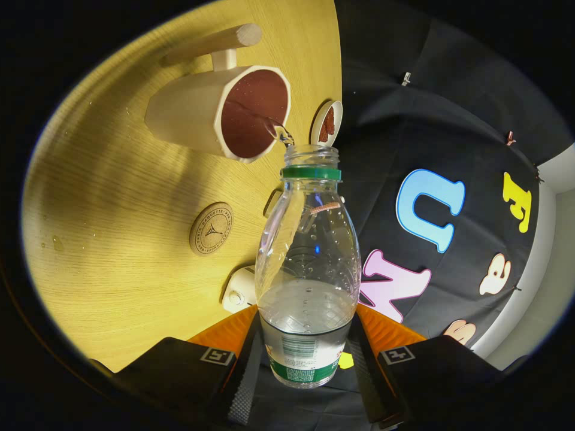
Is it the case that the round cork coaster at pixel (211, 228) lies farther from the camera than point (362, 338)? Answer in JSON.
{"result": true}

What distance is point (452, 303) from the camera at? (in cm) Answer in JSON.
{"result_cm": 50.2}

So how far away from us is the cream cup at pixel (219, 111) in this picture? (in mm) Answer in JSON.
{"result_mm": 92}

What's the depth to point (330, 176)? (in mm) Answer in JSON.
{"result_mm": 94}

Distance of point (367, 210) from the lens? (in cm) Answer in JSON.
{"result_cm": 65.0}

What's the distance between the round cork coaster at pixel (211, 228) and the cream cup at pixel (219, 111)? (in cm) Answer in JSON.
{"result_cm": 22.2}

